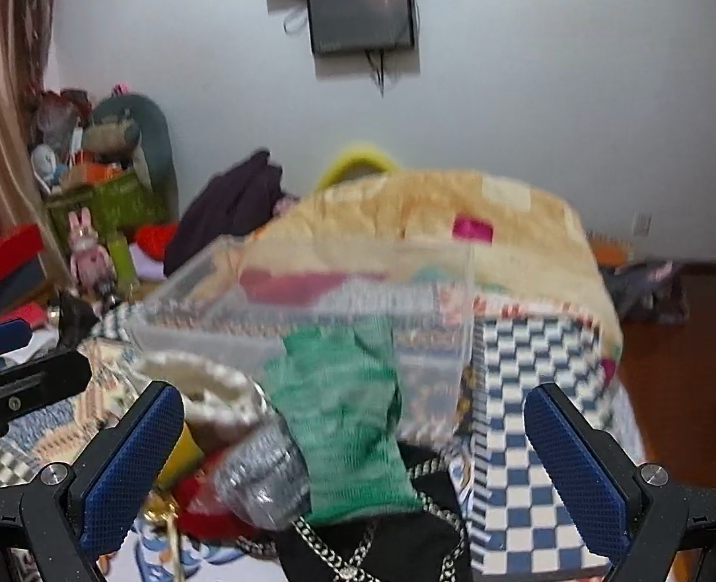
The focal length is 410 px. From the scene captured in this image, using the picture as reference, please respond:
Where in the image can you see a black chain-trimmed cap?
(390,564)

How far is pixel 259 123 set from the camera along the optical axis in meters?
1.624

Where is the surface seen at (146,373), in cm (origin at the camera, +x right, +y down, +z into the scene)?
(-13.3, 5.3, 23.0)

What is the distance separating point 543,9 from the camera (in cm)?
117.7

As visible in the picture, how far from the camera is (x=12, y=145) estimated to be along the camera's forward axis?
128.1cm

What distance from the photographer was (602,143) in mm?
1398

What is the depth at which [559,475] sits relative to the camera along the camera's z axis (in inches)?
3.49

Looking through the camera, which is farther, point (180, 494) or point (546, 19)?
point (546, 19)

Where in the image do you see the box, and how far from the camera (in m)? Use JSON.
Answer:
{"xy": [311, 313], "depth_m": 0.410}

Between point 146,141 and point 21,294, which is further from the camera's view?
point 146,141

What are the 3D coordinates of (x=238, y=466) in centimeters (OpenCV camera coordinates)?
(-6.3, 9.3, 19.6)

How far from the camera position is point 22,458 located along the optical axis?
0.243m

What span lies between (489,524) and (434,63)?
5.164 feet

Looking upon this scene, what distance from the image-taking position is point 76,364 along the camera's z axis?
133 millimetres

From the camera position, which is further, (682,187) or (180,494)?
(682,187)

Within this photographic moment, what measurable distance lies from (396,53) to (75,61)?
170.8 centimetres

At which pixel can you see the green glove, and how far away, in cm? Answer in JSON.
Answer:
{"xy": [351, 432], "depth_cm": 18.7}

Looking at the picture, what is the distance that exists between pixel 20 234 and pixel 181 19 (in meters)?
1.184

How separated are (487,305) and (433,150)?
4.150 feet

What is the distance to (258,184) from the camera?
1032 mm
